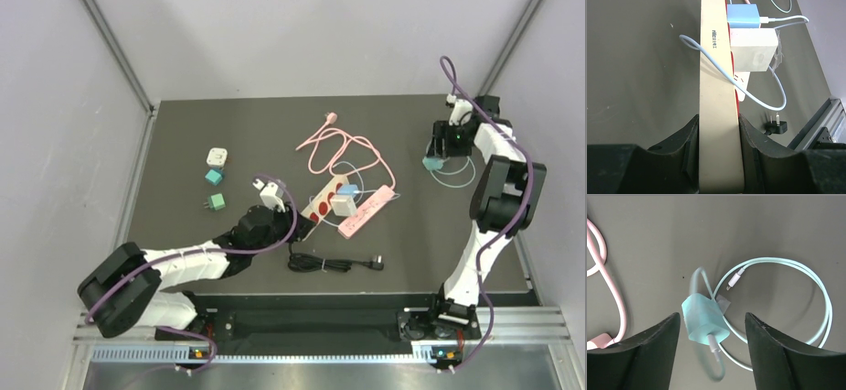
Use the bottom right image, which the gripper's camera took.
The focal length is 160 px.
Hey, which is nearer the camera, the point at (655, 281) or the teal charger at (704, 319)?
The teal charger at (704, 319)
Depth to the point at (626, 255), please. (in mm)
202 millimeters
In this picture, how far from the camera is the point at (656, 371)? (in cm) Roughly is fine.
9 centimeters
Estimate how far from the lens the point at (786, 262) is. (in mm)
170 millimeters
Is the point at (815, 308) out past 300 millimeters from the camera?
No
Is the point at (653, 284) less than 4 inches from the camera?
No
